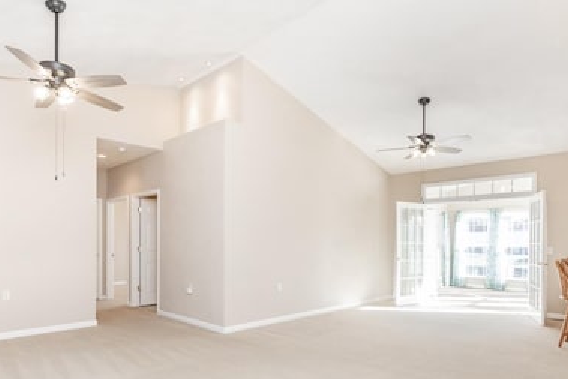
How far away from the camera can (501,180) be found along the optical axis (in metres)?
7.78

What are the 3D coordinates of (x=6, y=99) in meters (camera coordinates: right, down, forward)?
(-3.48, -1.10, 5.23)

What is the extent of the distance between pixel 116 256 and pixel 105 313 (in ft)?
6.93

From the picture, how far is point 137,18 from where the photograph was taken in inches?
165

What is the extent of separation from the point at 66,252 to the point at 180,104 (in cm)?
296

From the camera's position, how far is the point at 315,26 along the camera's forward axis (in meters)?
5.00

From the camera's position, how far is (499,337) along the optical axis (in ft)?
17.2

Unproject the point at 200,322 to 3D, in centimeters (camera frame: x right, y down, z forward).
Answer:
(-120, 191, 568)

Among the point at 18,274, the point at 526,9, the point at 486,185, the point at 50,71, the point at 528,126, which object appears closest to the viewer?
the point at 50,71

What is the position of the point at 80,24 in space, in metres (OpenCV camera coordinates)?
(-1.95, -1.54, 4.08)

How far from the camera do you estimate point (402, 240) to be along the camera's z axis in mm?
8366

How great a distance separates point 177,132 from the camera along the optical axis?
6911mm

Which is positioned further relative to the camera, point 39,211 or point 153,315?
point 153,315

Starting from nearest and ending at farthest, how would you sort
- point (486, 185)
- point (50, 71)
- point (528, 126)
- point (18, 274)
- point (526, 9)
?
1. point (50, 71)
2. point (526, 9)
3. point (18, 274)
4. point (528, 126)
5. point (486, 185)

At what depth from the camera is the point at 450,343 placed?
4909 mm

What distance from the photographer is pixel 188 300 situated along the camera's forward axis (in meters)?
5.96

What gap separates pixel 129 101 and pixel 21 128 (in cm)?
158

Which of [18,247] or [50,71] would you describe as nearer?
[50,71]

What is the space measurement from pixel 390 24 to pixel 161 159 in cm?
401

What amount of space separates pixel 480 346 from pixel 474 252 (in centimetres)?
648

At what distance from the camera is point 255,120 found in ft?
19.8

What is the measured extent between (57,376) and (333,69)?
190 inches
